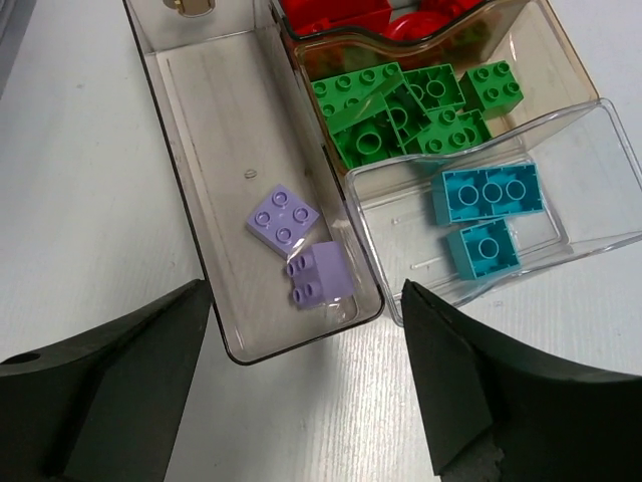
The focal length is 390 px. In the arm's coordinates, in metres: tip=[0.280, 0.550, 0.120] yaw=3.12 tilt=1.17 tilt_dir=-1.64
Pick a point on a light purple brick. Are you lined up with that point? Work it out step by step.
Light purple brick: pixel (282, 221)
Where the gripper would land if lowered vertically: (291, 316)
Gap right in the image ≈ -0.008 m
Gap up in the image ≈ 0.053 m
Image right, in the arm's axes = (cos(yaw), sin(yaw)) = (cos(3.12), sin(3.12)) = (-1.000, 0.022)
Image up, in the arm's axes = (-sin(yaw), cos(yaw)) = (-0.022, -1.000)
Move = gap right × image right + gap up × image up = -0.008 × (-1.000, 0.022) + 0.053 × (-0.022, -1.000) = (0.007, -0.053) m
Target = tip + move = (0.280, 0.550) + (0.007, -0.053) = (0.287, 0.497) m
Distance to move = √(0.007² + (-0.053)²) = 0.053 m
Lined up (within 0.02 m)? 0.053 ≥ 0.02, so no
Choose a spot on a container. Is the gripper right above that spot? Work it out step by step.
Container: pixel (578, 148)
Where the gripper would land if lowered vertically: (291, 316)
Gap right in the image ≈ 0.175 m
Gap up in the image ≈ 0.104 m
Image right, in the arm's axes = (cos(yaw), sin(yaw)) = (cos(3.12), sin(3.12)) = (-1.000, 0.022)
Image up, in the arm's axes = (-sin(yaw), cos(yaw)) = (-0.022, -1.000)
Move = gap right × image right + gap up × image up = 0.175 × (-1.000, 0.022) + 0.104 × (-0.022, -1.000) = (-0.177, -0.100) m
Target = tip + move = (0.280, 0.550) + (-0.177, -0.100) = (0.103, 0.450) m
Distance to move = √((-0.177)² + (-0.100)²) = 0.203 m
Lined up (within 0.02 m)? 0.203 ≥ 0.02, so no
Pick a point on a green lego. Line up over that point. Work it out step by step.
Green lego: pixel (492, 89)
Where the gripper would land if lowered vertically: (291, 316)
Gap right in the image ≈ 0.130 m
Gap up in the image ≈ 0.152 m
Image right, in the arm's axes = (cos(yaw), sin(yaw)) = (cos(3.12), sin(3.12)) = (-1.000, 0.022)
Image up, in the arm's axes = (-sin(yaw), cos(yaw)) = (-0.022, -1.000)
Move = gap right × image right + gap up × image up = 0.130 × (-1.000, 0.022) + 0.152 × (-0.022, -1.000) = (-0.133, -0.149) m
Target = tip + move = (0.280, 0.550) + (-0.133, -0.149) = (0.147, 0.401) m
Distance to move = √((-0.133)² + (-0.149)²) = 0.200 m
Lined up already (within 0.02 m)? 0.200 ≥ 0.02, so no
